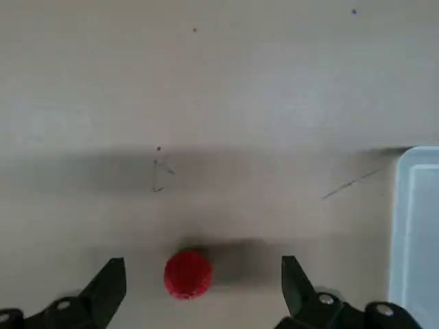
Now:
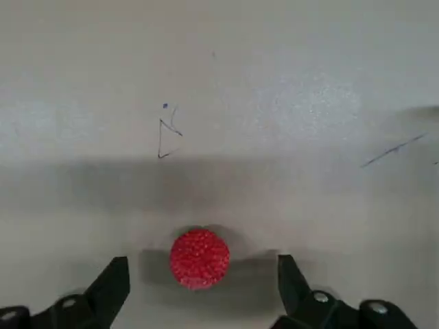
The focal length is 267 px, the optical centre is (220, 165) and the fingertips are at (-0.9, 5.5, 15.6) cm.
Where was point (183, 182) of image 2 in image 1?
[174, 211]
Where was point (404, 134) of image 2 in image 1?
[357, 172]
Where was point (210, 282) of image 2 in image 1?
[197, 294]
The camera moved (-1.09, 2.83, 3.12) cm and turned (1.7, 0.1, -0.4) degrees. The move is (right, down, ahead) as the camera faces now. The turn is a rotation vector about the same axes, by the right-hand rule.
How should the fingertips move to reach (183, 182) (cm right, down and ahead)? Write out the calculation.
Match in image 1: (174, 211)
Lens distortion: small
Without the rotation = (174, 211) rotated by (-1.7, -0.1, 0.4) degrees = (173, 219)
Parallax in y = 219 - 182 = 37 px
Pixels from centre = 219 - 165 = 54 px
Depth = (focal length * move down - pixels from centre * move ahead) / parallax = (267 * 2.83 - 54 * 3.12) / 37 = (755.61 - 168.48) / 37 = 587.13 / 37 = 15.9 cm
Right of the camera = (x - centre x) * depth / focal length = (183 - 220) * 15.9 / 267 = -2.2 cm
Down from the camera = (y - centre y) * depth / focal length = (182 - 165) * 15.9 / 267 = 1.0 cm
Offset = (right, down, depth) - fingertips = (-2.2, 1.0, 15.9) - (-0.9, 5.5, 15.6) = (-1.3, -4.5, 0.3) cm
Would the fingertips close on that exact spot? no
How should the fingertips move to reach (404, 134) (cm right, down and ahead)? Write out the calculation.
Match in image 1: (357, 172)
Lens distortion: small
Without the rotation = (357, 172) rotated by (-1.7, -0.1, 0.4) degrees = (357, 181)
Parallax in x = 357 - 404 = -47 px
Pixels from centre = 357 - 220 = 137 px
Depth = (focal length * move right - pixels from centre * move ahead) / parallax = (267 * (-1.09) - 137 * 3.12) / (-47) = (-291.03 - 427.44) / (-47) = -718.47 / (-47) = 15.3 cm
Right of the camera: about 10.7 cm
Down from the camera: about -1.8 cm
Offset = (right, down, depth) - fingertips = (10.7, -1.8, 15.3) - (-0.9, 5.5, 15.6) = (11.6, -7.3, -0.3) cm
Would the fingertips close on that exact spot? no
